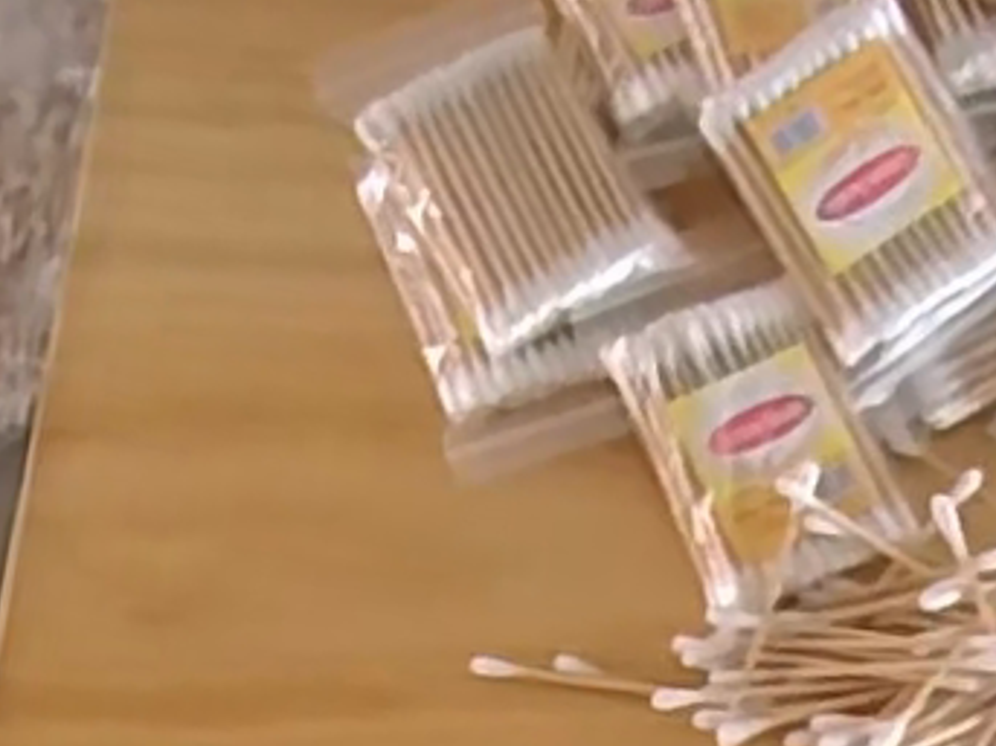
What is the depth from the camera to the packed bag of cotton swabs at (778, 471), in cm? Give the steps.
Edges: (688, 305), (818, 580)
Real size across the view ≈ 7.5 cm
Size in the image = √((818 - 688)² + (580 - 305)²) = 304 px
Focal length ≈ 1800 px
Depth = focal length · real size / size in the image = 1800 · 7.5 / 304 = 44.4 cm
